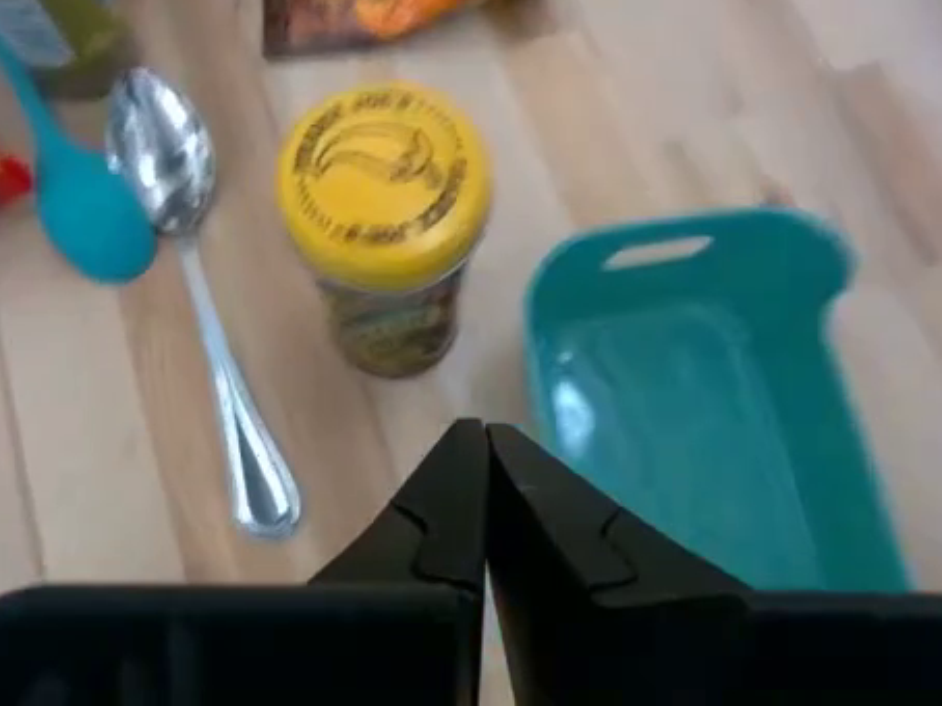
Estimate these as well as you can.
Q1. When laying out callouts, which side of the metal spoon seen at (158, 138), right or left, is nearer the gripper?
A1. Right

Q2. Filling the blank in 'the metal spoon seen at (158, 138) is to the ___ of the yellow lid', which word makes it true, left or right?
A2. Left

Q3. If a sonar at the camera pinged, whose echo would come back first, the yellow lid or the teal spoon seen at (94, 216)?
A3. The yellow lid

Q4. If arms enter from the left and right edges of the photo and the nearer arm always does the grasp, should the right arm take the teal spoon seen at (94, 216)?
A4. No

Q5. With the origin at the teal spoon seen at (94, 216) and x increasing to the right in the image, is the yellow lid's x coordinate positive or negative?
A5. Positive

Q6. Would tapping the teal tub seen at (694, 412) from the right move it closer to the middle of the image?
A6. Yes

